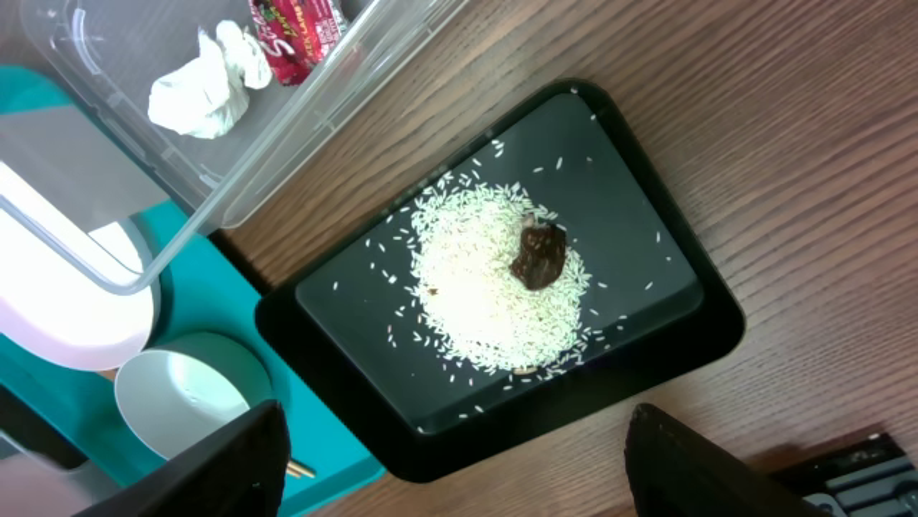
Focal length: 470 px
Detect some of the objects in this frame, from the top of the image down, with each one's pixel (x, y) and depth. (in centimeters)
red snack wrapper: [294, 36]; 25.8 cm
clear plastic container: [111, 53]; 30.1 cm
crumpled white tissue: [204, 98]; 25.8 cm
dark brown lump: [540, 260]; 28.4 cm
teal tray: [201, 290]; 36.8 cm
white rice pile: [468, 293]; 32.5 cm
black tray: [344, 323]; 35.7 cm
white cup: [174, 395]; 40.2 cm

